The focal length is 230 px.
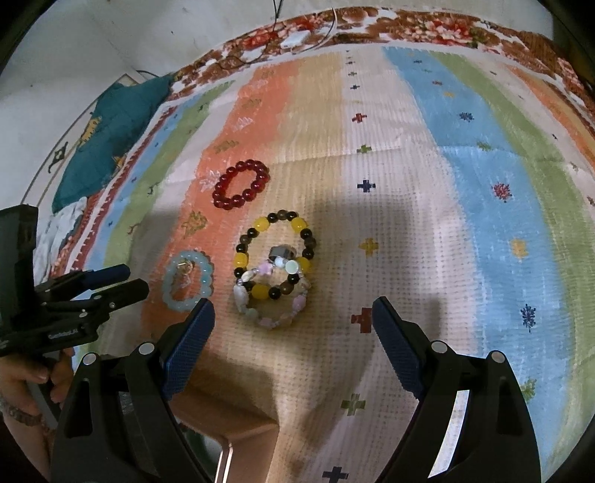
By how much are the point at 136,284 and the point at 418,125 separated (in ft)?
1.075

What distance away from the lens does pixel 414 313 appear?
0.444 feet

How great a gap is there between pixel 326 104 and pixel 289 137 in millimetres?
86

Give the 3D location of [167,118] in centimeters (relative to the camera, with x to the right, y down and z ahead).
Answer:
(-38.1, -36.9, 52.2)

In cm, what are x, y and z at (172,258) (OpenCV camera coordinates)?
(-14.1, 1.7, 23.2)

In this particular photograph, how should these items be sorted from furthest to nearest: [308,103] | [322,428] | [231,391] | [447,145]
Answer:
1. [308,103]
2. [447,145]
3. [231,391]
4. [322,428]

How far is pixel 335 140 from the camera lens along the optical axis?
0.786ft

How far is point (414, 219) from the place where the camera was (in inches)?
6.55

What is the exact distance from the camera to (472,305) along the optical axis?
0.121m

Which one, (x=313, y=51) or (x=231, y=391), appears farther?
(x=313, y=51)

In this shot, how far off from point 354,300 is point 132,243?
314 mm

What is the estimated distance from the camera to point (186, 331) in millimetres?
80

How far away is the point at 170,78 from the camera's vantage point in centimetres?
66.1

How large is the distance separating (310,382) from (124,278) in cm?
21.5

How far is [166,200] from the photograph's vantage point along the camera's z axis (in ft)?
0.968

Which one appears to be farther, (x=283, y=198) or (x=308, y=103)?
(x=308, y=103)

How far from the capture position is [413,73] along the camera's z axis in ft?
0.904

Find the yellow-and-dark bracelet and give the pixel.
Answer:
(275, 256)
